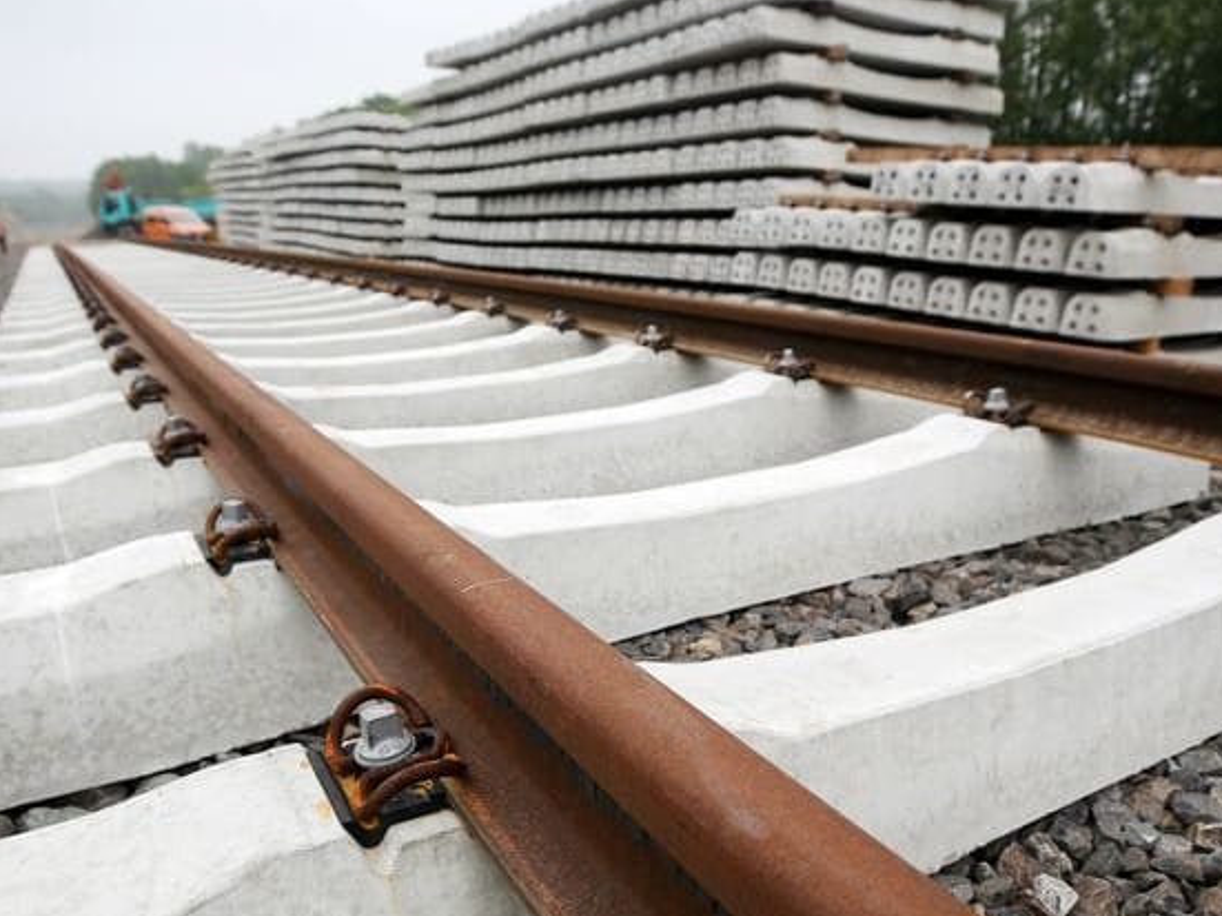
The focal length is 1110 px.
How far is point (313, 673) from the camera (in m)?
1.180
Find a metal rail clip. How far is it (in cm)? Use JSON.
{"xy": [382, 761], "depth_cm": 101.4}
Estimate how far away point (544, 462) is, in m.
1.412
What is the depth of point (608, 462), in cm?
143.0
